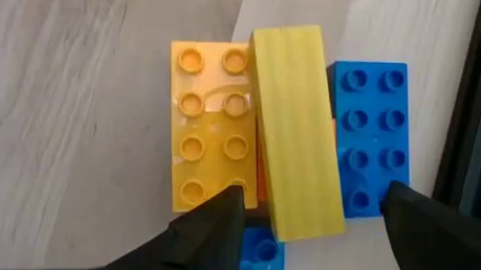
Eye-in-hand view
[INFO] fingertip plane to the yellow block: 11mm
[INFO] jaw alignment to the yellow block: left 4mm, up 18mm
